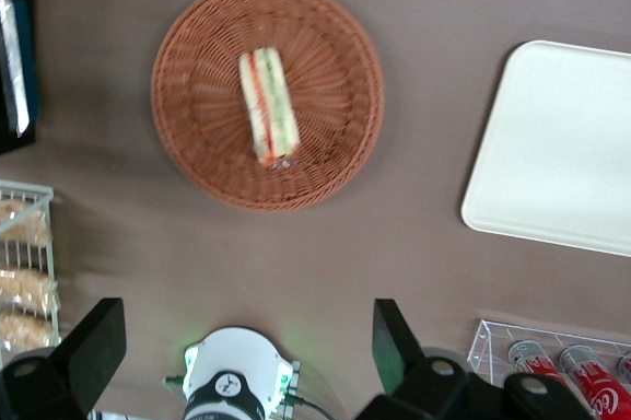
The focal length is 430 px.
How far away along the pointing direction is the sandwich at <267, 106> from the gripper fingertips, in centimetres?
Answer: 35.0 centimetres
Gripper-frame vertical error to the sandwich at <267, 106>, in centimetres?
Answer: up by 6.9 centimetres
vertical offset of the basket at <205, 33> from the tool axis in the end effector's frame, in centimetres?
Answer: up by 16.1 centimetres
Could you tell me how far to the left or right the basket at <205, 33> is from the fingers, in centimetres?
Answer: left by 8.6 centimetres
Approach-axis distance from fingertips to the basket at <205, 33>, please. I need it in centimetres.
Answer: 41.1 centimetres
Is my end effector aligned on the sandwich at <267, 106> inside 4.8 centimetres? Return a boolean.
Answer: false
